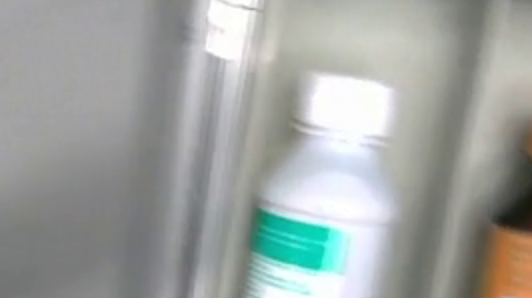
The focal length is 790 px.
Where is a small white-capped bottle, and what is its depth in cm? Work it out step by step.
Location: (329, 203)
Opposite edges: (254, 220), (389, 246)
Apparent size = √((389 - 254)² + (246 - 220)²) = 137 px
True size ≈ 4.3 cm
Depth = focal length · true size / apparent size = 790 · 4.3 / 137 = 24.8 cm
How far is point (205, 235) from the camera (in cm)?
24.6
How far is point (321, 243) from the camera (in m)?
0.240
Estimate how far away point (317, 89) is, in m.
0.243
